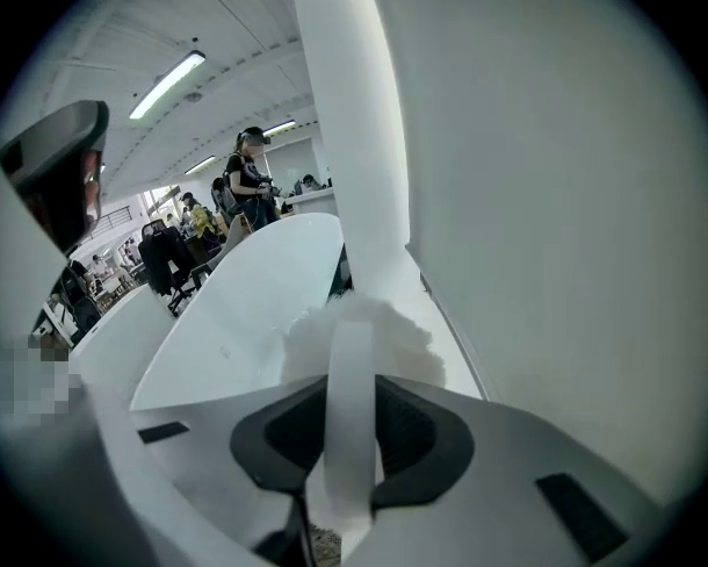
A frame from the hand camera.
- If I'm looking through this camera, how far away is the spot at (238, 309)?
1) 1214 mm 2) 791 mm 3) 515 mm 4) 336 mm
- 2
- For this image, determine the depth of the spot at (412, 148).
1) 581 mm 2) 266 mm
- 2
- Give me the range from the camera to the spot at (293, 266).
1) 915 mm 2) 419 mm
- 1
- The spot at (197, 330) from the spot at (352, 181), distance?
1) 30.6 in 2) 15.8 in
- 1
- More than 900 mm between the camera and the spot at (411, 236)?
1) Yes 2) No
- 2
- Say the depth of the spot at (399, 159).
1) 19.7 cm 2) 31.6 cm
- 2
